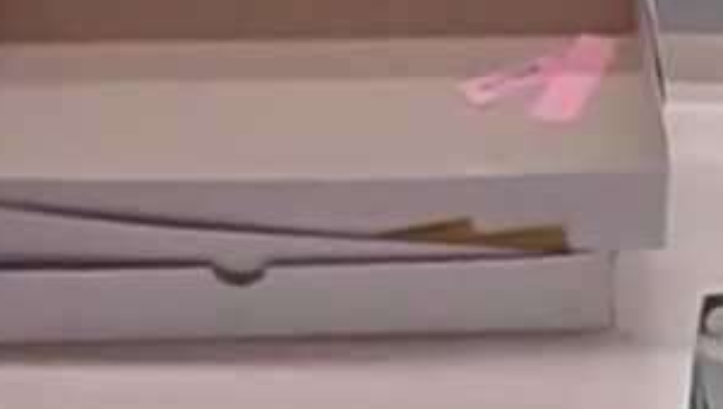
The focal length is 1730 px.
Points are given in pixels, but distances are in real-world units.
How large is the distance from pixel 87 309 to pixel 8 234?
45 millimetres

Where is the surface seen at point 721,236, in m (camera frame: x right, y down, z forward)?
(0.149, 0.013, 0.710)

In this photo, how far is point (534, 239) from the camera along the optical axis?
0.636 meters

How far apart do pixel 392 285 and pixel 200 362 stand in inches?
3.07

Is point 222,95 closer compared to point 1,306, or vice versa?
point 1,306

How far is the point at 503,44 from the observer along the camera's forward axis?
2.465 ft

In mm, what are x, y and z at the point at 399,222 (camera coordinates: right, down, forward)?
(14, 7, 632)

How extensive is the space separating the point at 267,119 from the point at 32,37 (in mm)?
119

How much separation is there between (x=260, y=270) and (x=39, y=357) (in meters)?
0.091

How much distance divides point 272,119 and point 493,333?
5.77 inches

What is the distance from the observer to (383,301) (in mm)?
656

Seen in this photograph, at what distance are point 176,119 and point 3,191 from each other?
5.66 inches

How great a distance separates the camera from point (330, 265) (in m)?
0.644

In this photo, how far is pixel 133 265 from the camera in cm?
64.2

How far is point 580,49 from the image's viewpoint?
75.1 cm

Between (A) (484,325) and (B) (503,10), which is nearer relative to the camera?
(A) (484,325)

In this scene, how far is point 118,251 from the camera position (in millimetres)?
638

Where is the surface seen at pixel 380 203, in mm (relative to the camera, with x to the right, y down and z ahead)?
(7, 0, 622)

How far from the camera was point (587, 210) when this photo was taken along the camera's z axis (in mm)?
626

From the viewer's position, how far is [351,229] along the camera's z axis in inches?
24.92
